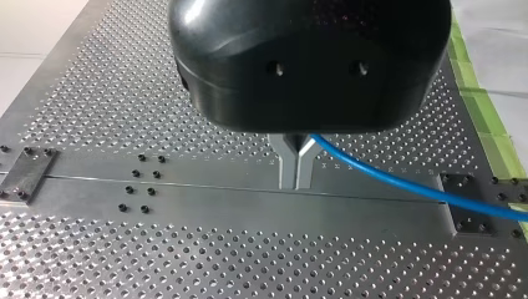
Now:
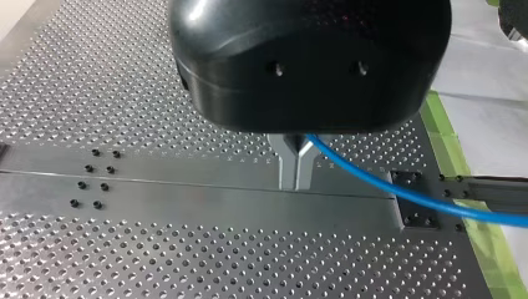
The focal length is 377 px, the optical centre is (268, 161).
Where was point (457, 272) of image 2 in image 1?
[517, 281]
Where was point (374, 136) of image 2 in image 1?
[421, 137]
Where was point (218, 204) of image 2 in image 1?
[262, 209]
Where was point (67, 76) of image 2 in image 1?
[112, 83]
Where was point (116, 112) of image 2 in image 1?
[160, 118]
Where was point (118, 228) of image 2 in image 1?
[165, 232]
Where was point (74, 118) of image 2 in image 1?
[120, 125]
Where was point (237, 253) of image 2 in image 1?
[282, 259]
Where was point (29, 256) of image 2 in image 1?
[81, 259]
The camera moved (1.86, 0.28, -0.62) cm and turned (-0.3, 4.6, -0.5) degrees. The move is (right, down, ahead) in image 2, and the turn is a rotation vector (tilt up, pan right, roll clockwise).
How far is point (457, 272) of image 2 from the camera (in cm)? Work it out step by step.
Same point in image 1: (517, 281)
Lens distortion: small
Without the rotation = (517, 281) rotated by (0.3, -4.6, 0.5) degrees = (474, 275)
Disparity in x = 474 - 457 = 17 px
Pixels from centre = 474 - 268 = 206 px
Depth = (focal length × move right - pixels from centre × move ahead) / disparity = (377 × 1.86 - 206 × (-0.62)) / 17 = (701.22 - (-127.72)) / 17 = 828.94 / 17 = 48.8 cm
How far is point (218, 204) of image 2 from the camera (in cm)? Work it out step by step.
Same point in image 1: (262, 209)
Lens distortion: small
Without the rotation = (262, 209) rotated by (0.3, -4.6, 0.5) degrees = (231, 207)
Disparity in x = 231 - 218 = 13 px
Pixels from centre = 231 - 268 = -37 px
Depth = (focal length × move right - pixels from centre × move ahead) / disparity = (377 × 1.86 - (-37) × (-0.62)) / 13 = (701.22 - 22.94) / 13 = 678.28 / 13 = 52.2 cm
